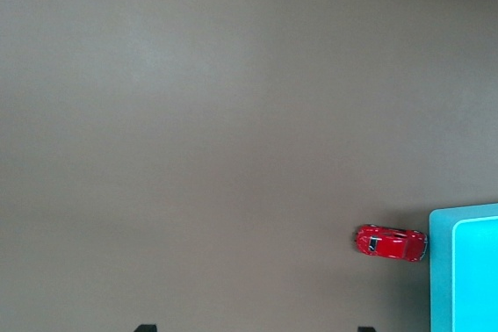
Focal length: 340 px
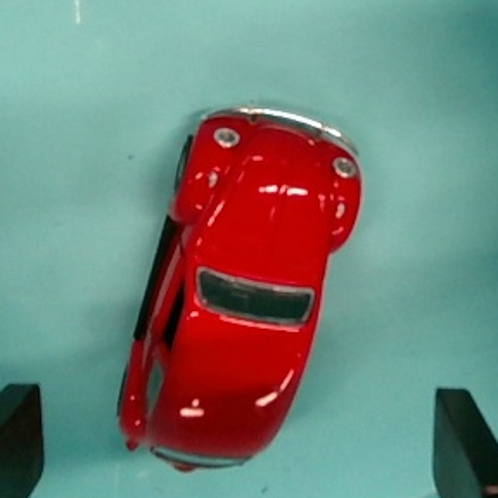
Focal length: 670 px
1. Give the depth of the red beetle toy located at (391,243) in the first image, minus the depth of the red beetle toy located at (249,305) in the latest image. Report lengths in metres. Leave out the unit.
0.346
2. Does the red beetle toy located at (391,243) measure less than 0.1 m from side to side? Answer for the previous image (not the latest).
yes
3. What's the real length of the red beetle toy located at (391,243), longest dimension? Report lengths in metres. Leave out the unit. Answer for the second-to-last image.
0.111
